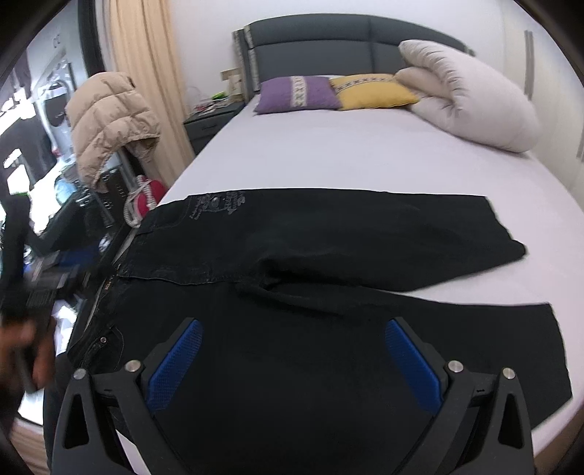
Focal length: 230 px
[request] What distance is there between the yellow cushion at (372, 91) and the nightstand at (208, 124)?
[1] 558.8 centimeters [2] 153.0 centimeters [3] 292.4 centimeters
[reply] 2
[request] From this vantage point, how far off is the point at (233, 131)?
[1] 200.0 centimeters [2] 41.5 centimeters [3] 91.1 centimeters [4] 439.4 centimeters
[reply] 3
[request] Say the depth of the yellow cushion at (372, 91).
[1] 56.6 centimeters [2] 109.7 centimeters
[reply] 2
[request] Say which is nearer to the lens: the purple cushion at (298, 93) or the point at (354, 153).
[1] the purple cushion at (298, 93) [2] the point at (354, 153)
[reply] 2
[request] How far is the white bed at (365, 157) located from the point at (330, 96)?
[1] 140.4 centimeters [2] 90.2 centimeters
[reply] 2
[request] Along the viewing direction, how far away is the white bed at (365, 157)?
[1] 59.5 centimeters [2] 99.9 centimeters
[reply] 1
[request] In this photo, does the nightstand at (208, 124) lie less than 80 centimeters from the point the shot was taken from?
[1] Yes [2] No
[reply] 2
